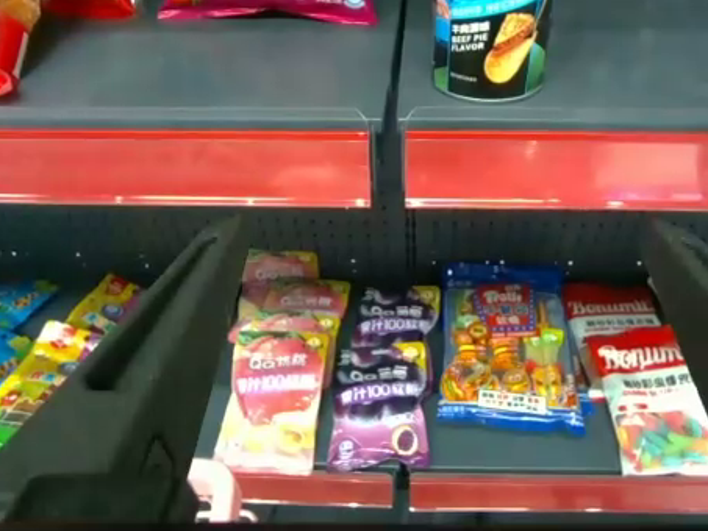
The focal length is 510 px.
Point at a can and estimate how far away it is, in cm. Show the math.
Position in the image: (493, 2)
Edges: (435, 35), (547, 35)
Size in the image = 547 - 435 = 112 px
Actual size ≈ 5.8 cm
Distance from the camera = focal length × actual size / size in the image = 510 × 5.8 / 112 = 26.4 cm
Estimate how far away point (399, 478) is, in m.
0.537
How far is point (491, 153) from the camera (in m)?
0.253
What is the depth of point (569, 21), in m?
0.365
